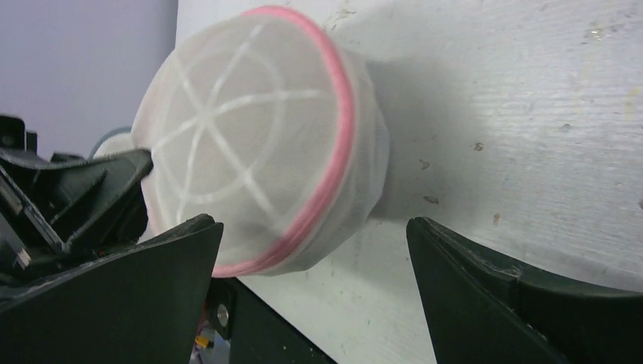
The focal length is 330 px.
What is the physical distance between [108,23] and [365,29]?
22.62 inches

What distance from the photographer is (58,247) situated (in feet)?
0.69

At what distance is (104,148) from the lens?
0.40 m

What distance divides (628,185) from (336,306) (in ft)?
0.71

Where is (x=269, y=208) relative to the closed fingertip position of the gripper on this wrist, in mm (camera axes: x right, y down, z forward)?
(-22, -5, 14)

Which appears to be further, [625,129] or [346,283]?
[346,283]

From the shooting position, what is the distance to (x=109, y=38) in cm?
61.1

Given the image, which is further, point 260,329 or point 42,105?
point 42,105

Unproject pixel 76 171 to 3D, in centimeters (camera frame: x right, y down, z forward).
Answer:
(-16.7, -0.7, 22.4)

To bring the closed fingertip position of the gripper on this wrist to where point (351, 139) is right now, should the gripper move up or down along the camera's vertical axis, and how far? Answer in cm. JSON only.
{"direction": "up", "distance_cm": 3.8}

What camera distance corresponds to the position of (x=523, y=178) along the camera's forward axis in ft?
0.58

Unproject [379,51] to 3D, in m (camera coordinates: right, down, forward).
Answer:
(0.047, -0.101, 0.254)

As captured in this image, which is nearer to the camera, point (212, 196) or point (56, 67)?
point (212, 196)

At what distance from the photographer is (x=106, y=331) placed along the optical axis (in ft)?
0.24

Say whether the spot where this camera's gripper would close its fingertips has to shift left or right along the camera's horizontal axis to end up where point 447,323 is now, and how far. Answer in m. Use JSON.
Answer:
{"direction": "right", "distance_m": 0.045}

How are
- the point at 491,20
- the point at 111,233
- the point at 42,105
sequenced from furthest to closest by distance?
the point at 42,105 → the point at 111,233 → the point at 491,20

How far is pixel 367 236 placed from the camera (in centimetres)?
26.0

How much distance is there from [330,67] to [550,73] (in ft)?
0.37

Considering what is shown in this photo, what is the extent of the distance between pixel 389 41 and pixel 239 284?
33.2 cm

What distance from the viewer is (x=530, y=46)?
0.573 feet

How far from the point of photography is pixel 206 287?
0.445 ft

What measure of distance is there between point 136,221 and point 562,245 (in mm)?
269

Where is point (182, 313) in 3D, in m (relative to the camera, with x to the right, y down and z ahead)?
(-0.047, 0.045, 0.112)

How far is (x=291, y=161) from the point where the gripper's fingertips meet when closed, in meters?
0.03

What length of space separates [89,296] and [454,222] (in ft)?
0.63

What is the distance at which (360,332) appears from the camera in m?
0.26

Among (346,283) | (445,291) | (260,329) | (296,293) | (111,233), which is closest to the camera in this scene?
(445,291)
